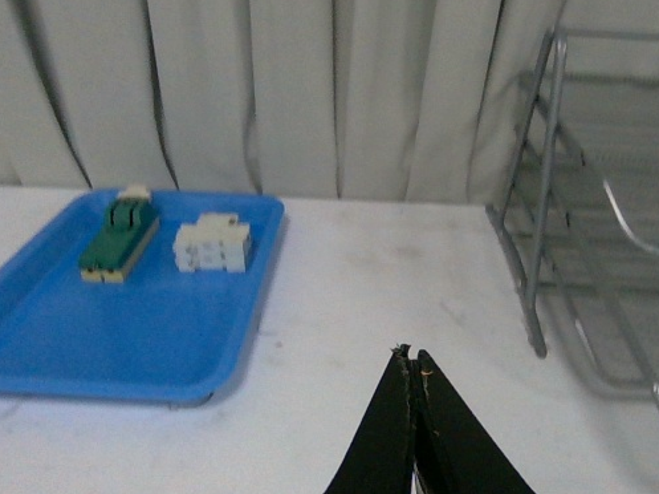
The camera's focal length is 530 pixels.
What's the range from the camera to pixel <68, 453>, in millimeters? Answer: 398 mm
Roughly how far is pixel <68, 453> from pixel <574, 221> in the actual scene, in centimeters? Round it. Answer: 45 cm
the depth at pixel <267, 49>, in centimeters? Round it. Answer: 59 cm
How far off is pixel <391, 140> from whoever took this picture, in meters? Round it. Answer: 0.66 m
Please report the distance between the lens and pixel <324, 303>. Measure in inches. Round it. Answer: 21 in
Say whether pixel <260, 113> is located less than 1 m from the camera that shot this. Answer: Yes
